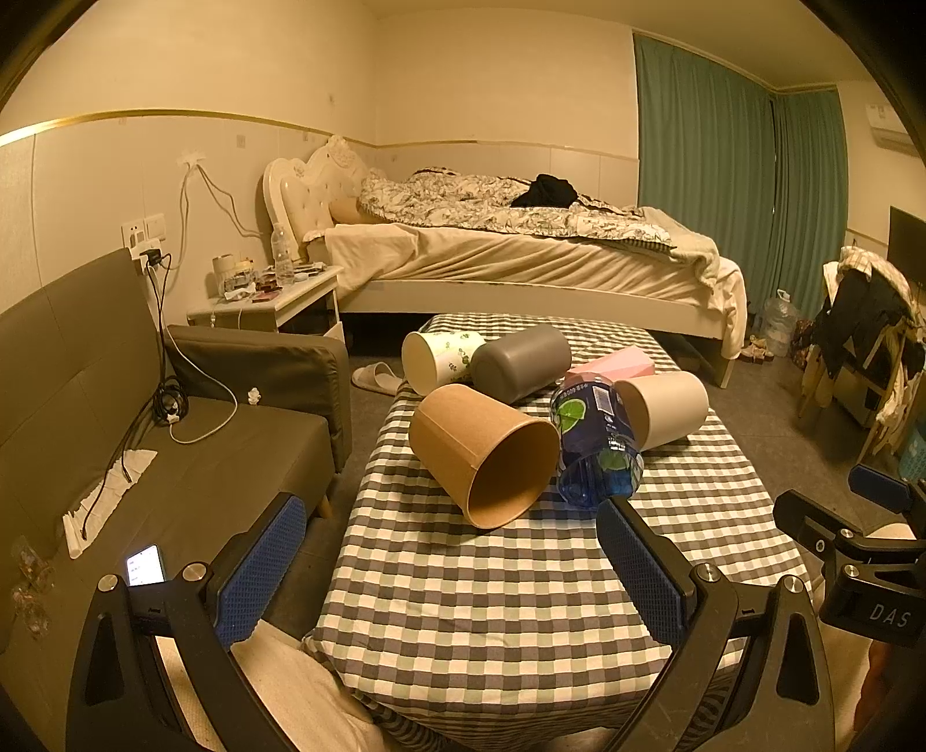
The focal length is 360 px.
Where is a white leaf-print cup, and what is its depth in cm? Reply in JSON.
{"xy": [439, 361], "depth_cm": 36.2}
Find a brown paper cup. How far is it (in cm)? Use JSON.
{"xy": [480, 456], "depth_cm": 20.8}
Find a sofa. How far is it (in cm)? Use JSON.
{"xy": [144, 434], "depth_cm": 62.3}
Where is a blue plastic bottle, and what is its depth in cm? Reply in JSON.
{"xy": [596, 439], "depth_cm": 23.7}
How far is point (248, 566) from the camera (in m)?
0.070
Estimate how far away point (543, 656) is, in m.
0.161
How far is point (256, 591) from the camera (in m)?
0.071
